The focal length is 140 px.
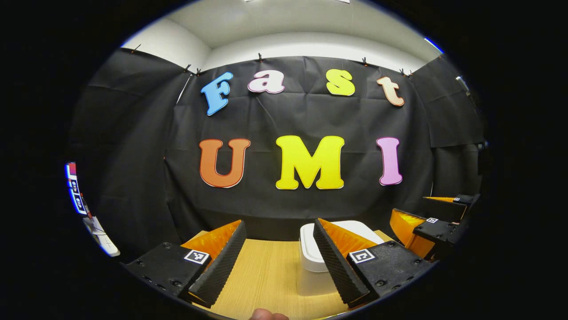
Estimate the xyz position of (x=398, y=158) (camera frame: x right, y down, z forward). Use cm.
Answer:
(63.0, -1.7, 58.1)

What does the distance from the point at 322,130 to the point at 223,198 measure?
2.132 feet

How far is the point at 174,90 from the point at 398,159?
145.6 centimetres

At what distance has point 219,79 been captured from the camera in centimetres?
71.6

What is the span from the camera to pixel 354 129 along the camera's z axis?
679mm

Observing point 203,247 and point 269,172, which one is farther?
point 269,172

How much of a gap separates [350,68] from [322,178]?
86.2 cm

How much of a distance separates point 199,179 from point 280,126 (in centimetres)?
55.1

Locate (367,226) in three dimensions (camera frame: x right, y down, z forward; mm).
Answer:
(494, 426, 635)

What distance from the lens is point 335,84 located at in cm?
67.7

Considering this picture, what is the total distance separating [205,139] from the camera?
2.305 feet

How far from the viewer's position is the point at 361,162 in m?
0.664

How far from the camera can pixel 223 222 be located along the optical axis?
2.226 feet

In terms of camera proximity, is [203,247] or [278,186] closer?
[203,247]

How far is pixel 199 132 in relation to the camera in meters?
0.705

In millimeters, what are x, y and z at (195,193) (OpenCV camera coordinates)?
(-494, 206, 682)

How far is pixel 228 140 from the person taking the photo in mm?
703

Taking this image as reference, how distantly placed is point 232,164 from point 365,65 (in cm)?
118.6

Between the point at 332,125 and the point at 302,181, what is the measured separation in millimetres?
361

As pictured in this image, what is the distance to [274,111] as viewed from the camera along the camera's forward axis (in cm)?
68.9

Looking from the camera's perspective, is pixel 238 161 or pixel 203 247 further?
pixel 238 161
